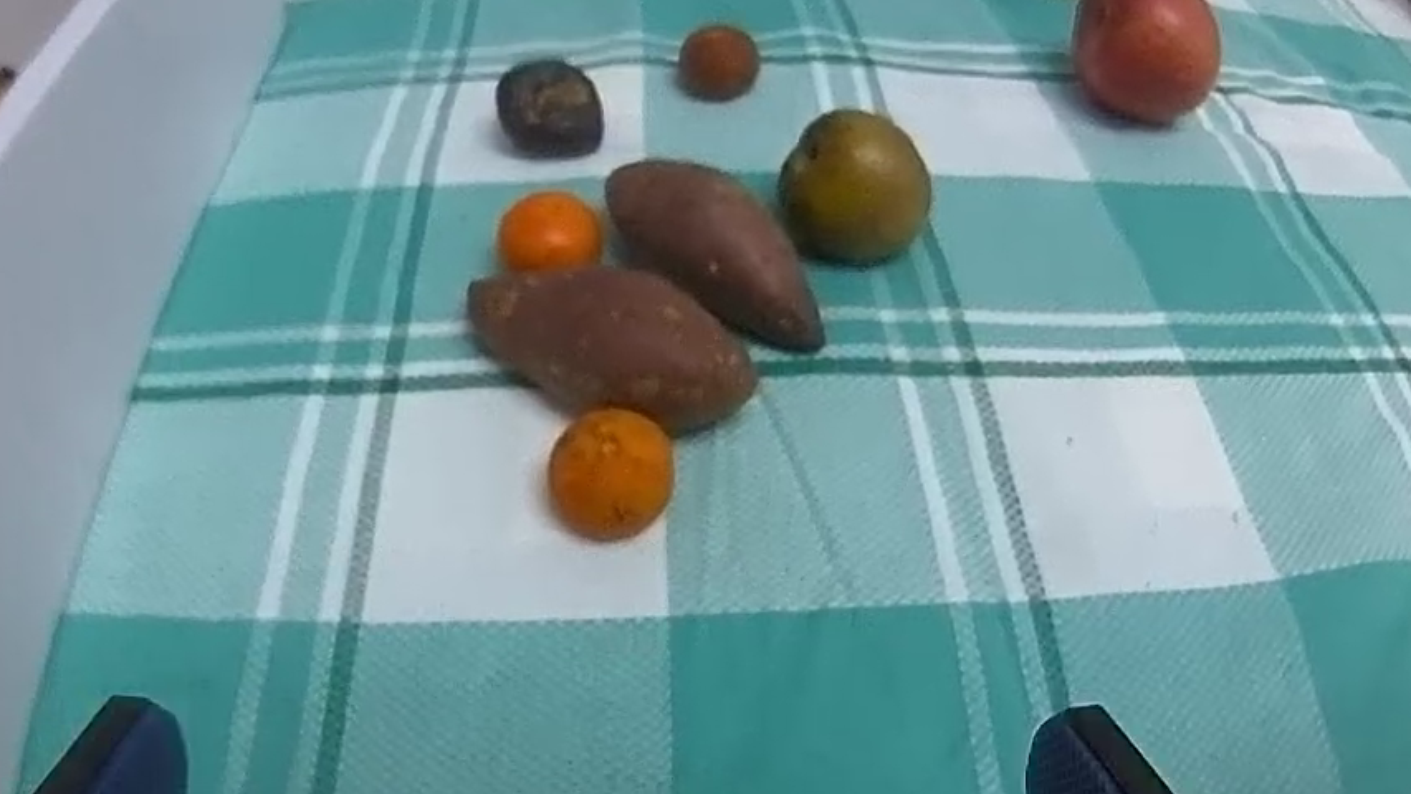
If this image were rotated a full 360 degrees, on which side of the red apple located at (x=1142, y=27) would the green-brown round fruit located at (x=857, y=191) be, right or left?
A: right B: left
B

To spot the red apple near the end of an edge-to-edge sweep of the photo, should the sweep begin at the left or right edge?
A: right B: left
B

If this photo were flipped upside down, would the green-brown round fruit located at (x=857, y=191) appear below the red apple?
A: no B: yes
A

